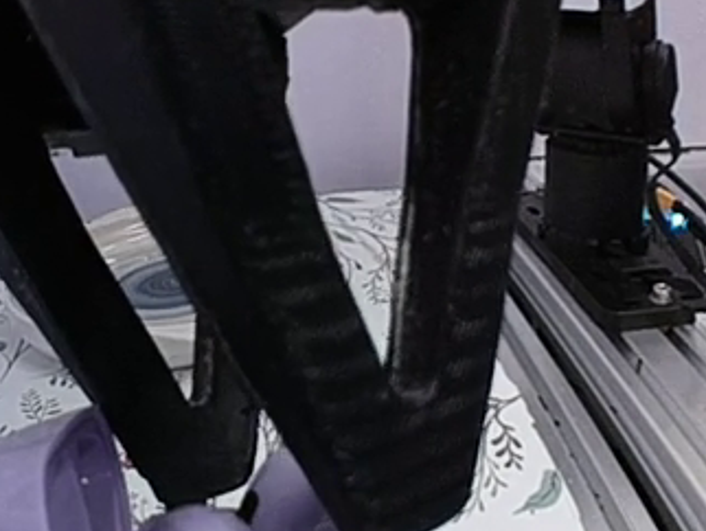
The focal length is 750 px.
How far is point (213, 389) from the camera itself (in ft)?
0.37

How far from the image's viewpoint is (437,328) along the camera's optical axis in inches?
2.92

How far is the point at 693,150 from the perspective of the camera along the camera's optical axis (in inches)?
25.76

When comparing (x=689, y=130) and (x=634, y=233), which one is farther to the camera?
(x=689, y=130)

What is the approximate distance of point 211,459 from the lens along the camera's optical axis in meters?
0.11

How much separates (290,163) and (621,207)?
1.243ft

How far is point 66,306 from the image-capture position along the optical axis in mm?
99

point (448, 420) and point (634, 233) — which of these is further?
point (634, 233)

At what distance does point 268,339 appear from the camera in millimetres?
62

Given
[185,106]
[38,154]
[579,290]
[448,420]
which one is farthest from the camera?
[579,290]

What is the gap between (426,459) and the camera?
2.84 inches

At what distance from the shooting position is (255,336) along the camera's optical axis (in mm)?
62

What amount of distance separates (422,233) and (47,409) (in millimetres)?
278

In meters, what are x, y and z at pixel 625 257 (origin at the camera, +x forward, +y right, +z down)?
(0.398, 0.152, -0.005)

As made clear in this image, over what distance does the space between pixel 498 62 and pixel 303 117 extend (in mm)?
556

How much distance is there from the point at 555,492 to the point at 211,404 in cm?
17.4

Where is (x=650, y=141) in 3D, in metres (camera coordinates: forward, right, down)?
(0.383, 0.163, -0.067)

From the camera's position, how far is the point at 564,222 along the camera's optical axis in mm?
425

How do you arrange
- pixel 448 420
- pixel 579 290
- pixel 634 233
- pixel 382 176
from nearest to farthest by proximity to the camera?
1. pixel 448 420
2. pixel 579 290
3. pixel 634 233
4. pixel 382 176

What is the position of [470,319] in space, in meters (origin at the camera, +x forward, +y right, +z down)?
(0.075, 0.012, 0.005)

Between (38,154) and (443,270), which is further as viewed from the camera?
(38,154)

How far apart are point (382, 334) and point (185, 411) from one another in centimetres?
26.3

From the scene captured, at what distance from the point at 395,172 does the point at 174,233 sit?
593 mm
